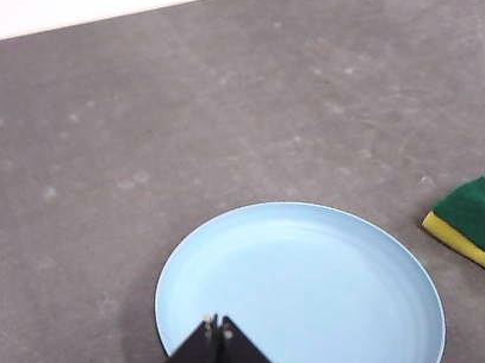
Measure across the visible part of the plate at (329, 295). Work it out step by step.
Real size ≈ 20.3 cm
Edge pixels: (174, 250), (441, 356)
Size in the image = √((441 − 174)² + (356 − 250)²) = 287 px
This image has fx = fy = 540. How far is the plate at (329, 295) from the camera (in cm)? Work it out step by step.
Distance from the camera = focal length × real size / size in the image = 540 × 20.3 / 287 = 38.2 cm
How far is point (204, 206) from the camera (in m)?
0.49
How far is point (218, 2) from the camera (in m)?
0.81
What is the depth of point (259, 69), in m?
0.67
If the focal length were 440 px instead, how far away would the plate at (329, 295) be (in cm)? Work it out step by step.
Distance from the camera = focal length × real size / size in the image = 440 × 20.3 / 287 = 31.1 cm
